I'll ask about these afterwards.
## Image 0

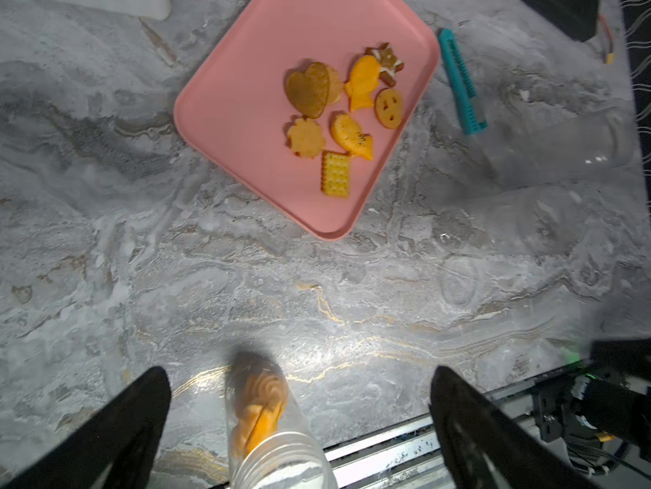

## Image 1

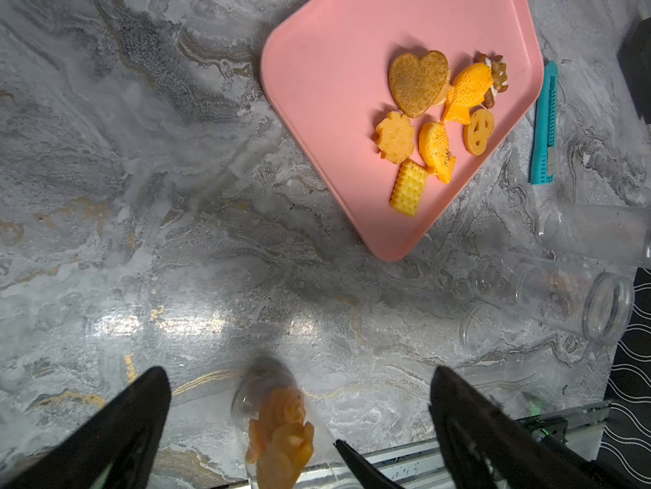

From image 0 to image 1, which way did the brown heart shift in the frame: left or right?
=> Right.
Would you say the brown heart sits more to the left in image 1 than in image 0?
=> No.
